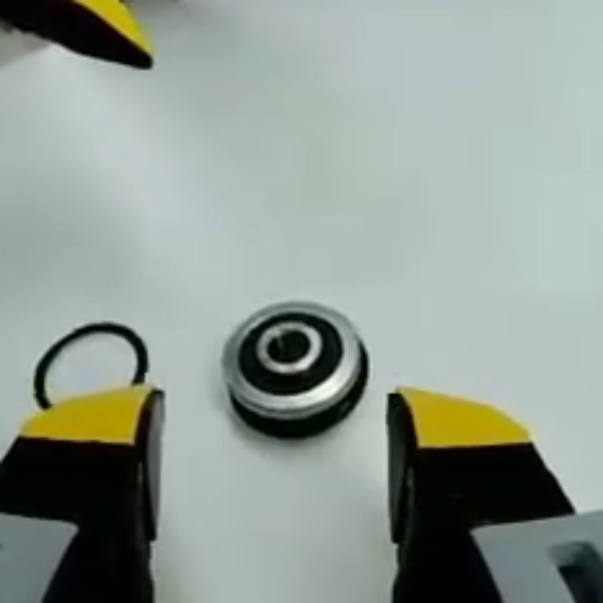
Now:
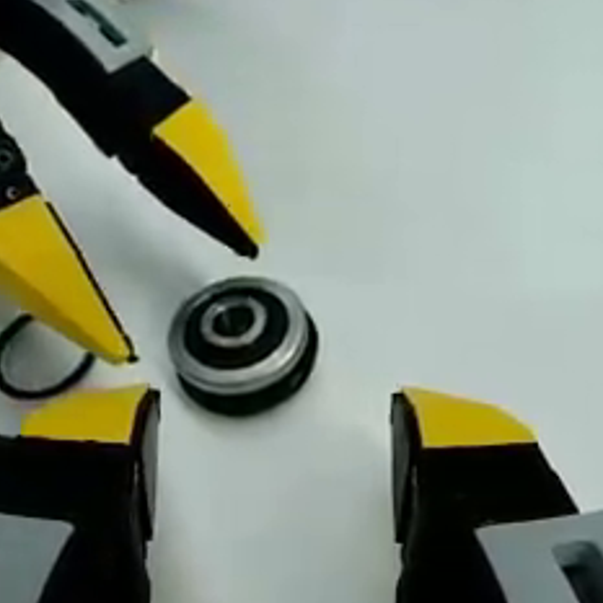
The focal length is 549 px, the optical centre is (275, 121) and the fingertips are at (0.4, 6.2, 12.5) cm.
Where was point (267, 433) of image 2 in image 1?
[316, 455]
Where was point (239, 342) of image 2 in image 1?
[294, 369]
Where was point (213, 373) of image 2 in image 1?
[268, 398]
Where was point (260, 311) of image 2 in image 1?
[314, 338]
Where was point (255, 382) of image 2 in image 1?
[309, 408]
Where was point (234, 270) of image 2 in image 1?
[277, 292]
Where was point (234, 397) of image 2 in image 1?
[287, 422]
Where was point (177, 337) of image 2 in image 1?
[231, 361]
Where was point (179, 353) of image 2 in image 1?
[234, 377]
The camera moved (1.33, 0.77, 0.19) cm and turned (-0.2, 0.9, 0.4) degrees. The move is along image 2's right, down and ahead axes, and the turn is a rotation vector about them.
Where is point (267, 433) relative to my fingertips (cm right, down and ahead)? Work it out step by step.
Same point in image 1: (316, 455)
Lens distortion: too large to triangulate
Depth ≈ 13.6 cm
Right of the camera ≈ -0.2 cm
Down from the camera ≈ 8.7 cm
From the fingertips = (right, down, depth) - fingertips = (-0.2, 8.7, 13.6) - (0.4, 6.2, 12.5) = (-0.6, 2.5, 1.1) cm
Between the fingers? no
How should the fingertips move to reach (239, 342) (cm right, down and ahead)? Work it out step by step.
Same point in image 1: (294, 369)
Lens distortion: too large to triangulate
Depth ≈ 14.1 cm
Right of the camera ≈ -1.0 cm
Down from the camera ≈ 6.0 cm
From the fingertips = (right, down, depth) - fingertips = (-1.0, 6.0, 14.1) - (0.4, 6.2, 12.5) = (-1.4, -0.2, 1.6) cm
Between the fingers? no
